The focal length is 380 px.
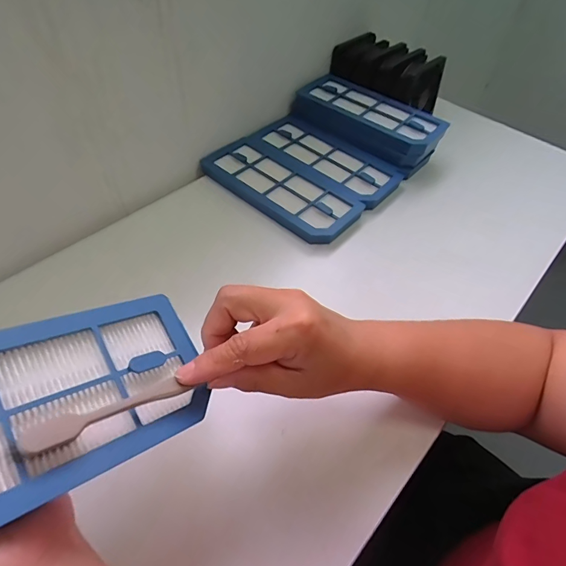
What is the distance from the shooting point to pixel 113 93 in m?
0.377

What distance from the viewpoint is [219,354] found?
21.4 cm

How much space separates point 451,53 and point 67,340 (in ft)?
1.781

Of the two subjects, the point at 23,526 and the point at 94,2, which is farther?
the point at 94,2

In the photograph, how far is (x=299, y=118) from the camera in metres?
0.577

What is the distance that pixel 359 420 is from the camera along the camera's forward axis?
32.2cm

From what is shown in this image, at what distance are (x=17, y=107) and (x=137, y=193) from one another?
0.497ft

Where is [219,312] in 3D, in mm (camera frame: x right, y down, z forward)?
(-37, 17, 225)

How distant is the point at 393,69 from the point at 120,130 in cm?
38.7

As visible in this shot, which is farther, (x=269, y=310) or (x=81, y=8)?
(x=81, y=8)

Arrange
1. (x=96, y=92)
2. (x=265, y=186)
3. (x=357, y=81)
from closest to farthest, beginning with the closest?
(x=96, y=92), (x=265, y=186), (x=357, y=81)

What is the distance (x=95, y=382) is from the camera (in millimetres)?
209

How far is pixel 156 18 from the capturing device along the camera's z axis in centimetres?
36.7

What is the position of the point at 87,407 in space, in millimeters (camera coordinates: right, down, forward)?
(-102, 65, 200)

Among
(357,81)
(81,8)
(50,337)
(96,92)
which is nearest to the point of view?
(50,337)

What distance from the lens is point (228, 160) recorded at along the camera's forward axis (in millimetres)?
515

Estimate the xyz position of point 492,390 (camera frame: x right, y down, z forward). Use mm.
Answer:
(154, 79, 283)

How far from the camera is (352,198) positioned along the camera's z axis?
47.8cm

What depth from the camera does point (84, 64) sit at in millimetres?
344

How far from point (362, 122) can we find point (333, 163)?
0.066m

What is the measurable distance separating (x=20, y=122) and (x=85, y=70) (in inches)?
2.91

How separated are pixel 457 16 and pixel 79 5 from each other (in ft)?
1.256
